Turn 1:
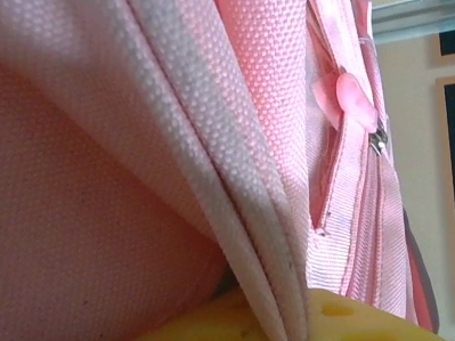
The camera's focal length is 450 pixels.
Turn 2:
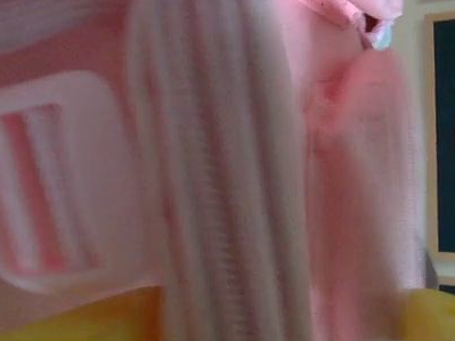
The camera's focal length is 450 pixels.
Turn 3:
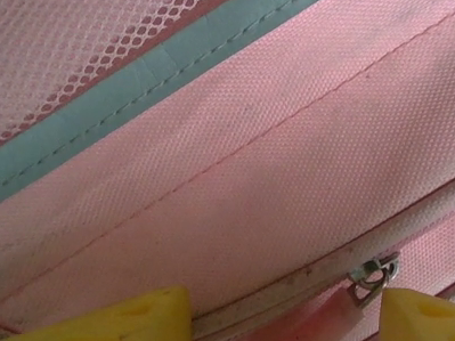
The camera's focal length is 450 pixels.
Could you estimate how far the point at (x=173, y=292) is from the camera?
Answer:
The point at (x=173, y=292) sits about 8.9 centimetres away.
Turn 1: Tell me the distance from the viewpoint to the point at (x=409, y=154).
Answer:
Depth: 61.7 centimetres.
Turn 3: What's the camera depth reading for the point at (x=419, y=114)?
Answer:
I'd say 10.1 centimetres.
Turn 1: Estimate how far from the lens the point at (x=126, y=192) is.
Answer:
That's 8.0 centimetres.
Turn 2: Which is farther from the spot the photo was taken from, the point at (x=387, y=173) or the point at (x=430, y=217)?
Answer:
The point at (x=430, y=217) is the farther one.
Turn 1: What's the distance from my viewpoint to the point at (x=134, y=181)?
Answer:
It's roughly 8.0 centimetres from the lens.
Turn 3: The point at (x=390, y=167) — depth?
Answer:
Somewhere near 10.2 centimetres.
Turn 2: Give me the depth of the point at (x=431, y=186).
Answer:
Its depth is about 57.3 centimetres.
